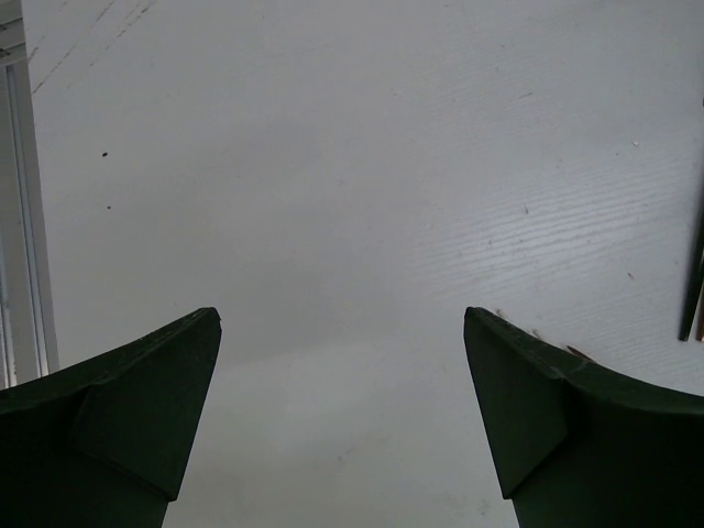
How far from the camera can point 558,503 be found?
0.264 ft

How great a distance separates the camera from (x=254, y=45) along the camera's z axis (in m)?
0.36

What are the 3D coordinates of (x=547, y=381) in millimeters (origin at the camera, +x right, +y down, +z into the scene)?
(37, 22, 83)

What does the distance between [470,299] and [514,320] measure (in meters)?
0.03

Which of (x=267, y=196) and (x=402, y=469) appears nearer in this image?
(x=402, y=469)

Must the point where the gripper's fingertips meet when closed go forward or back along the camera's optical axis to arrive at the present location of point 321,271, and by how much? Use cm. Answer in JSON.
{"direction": "forward", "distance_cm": 16.5}

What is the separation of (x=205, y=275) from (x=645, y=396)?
303 millimetres

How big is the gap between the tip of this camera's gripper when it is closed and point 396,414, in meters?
0.16

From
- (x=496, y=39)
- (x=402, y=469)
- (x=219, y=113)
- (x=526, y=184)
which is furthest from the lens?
(x=219, y=113)

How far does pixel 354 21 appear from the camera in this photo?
34.9cm

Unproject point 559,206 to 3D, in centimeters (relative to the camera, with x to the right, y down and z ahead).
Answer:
(14.2, -4.5, 29.9)

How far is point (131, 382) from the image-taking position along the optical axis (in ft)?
0.30

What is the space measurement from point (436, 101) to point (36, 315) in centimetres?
36.7

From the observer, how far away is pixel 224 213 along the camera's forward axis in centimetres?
33.3

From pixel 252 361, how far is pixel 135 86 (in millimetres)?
259

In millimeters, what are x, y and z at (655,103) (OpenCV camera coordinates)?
(213, -118, 302)

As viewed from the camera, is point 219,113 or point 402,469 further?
point 219,113

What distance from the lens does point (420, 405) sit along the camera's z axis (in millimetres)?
287

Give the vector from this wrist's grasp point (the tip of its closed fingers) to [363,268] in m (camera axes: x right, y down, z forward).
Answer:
(0.012, -0.017, 0.160)

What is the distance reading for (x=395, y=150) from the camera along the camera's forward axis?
0.32m

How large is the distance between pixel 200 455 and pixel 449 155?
11.02 inches

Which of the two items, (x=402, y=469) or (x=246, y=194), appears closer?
(x=402, y=469)

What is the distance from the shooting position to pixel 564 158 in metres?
0.30

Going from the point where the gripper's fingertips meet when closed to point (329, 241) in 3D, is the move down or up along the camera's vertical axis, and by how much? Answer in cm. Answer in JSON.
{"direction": "up", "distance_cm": 3.7}

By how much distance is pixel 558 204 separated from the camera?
0.981ft

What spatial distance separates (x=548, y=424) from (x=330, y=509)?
0.24m

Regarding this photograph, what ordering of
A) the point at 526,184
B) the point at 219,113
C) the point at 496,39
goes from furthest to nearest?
1. the point at 219,113
2. the point at 496,39
3. the point at 526,184
